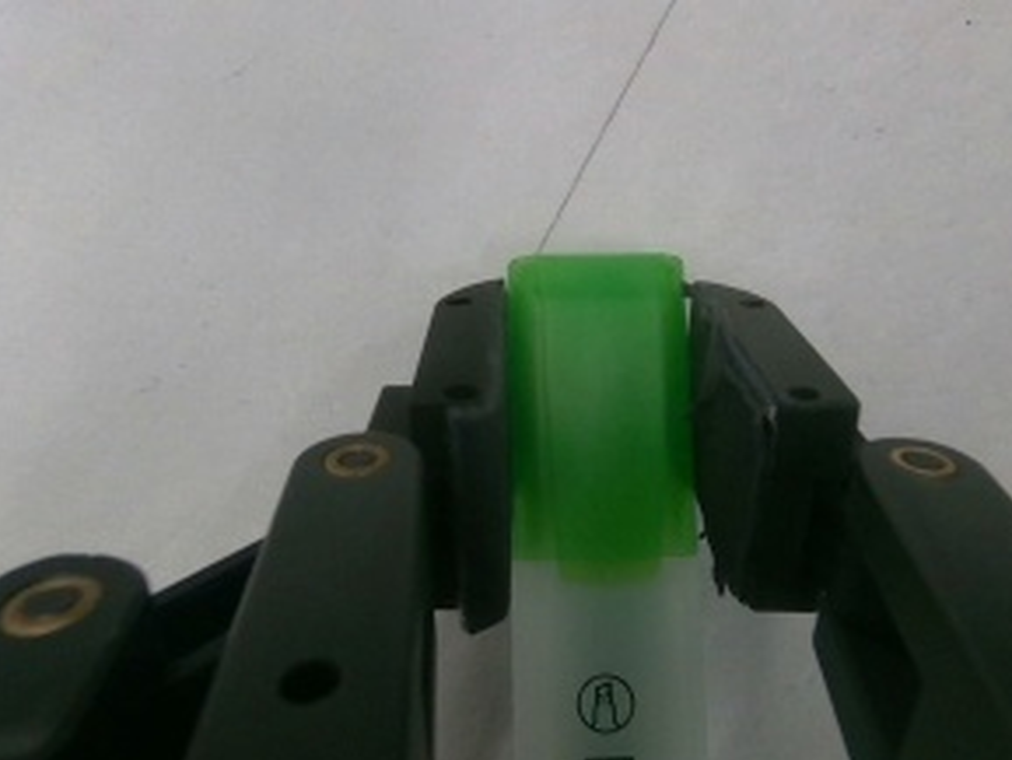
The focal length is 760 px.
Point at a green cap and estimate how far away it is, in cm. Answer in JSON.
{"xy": [600, 369], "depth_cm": 9.1}
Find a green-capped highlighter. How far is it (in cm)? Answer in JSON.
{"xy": [604, 604], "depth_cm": 8.7}
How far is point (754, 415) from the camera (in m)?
0.08
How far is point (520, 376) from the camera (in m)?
0.09
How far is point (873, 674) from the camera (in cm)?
7.3
